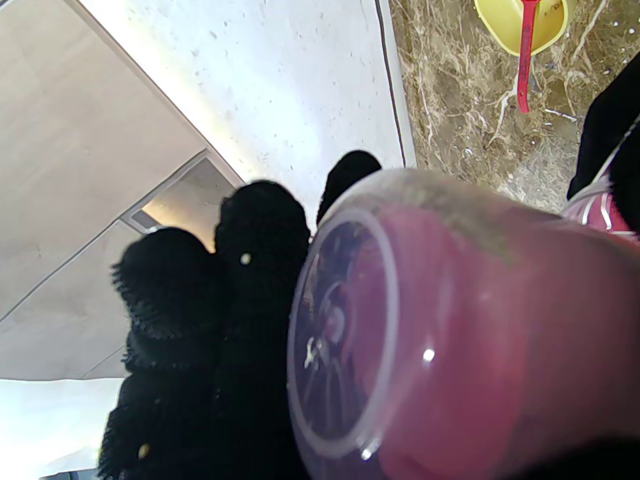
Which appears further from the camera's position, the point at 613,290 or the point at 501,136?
the point at 501,136

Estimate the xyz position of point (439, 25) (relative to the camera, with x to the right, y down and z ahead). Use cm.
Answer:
(16.8, -30.1, 49.6)

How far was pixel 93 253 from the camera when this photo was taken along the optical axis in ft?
1.67

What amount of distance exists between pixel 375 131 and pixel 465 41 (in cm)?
21.0

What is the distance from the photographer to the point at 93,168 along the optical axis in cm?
42.7

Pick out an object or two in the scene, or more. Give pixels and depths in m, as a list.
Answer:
- measuring cup [453, 333]: 0.059 m

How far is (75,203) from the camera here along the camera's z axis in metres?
0.45

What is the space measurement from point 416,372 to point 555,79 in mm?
484

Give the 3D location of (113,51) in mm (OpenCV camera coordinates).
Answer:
(-193, -178, 355)

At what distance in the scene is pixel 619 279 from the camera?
0.06 meters

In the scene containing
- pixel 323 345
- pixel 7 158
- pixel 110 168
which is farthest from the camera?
pixel 110 168

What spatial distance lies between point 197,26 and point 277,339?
1.283 ft

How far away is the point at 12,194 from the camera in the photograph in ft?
1.32

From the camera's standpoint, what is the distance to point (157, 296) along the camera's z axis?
8.5 centimetres

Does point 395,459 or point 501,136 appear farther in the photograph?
point 501,136

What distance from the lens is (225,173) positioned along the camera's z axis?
1.730ft

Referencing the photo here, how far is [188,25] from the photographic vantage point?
372 mm

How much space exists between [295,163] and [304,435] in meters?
0.53
